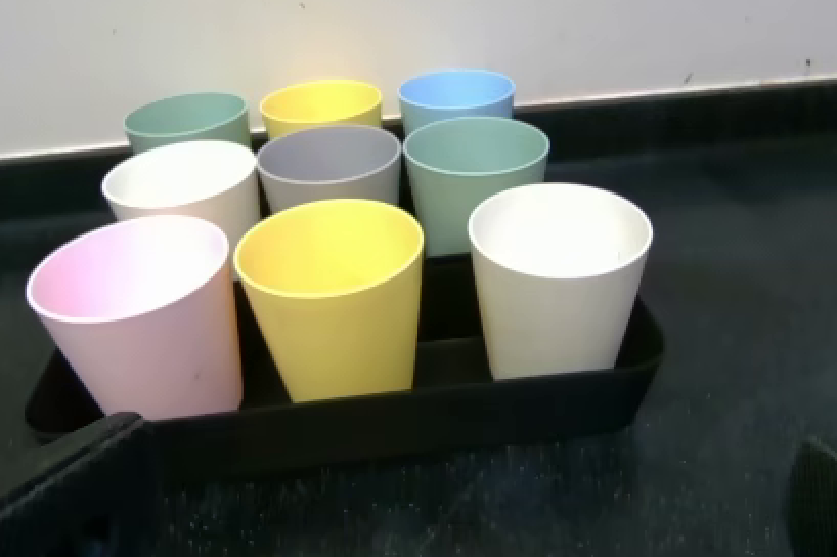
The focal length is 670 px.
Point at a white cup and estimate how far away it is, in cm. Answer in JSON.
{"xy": [561, 236], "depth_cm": 29.8}
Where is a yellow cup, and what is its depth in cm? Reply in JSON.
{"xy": [330, 256], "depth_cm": 29.7}
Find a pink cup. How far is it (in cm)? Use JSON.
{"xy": [129, 291], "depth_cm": 28.1}
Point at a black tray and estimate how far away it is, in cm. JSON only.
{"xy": [461, 412], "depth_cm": 27.0}
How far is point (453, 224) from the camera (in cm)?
33.1
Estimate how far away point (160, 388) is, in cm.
25.4
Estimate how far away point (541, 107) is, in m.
0.483
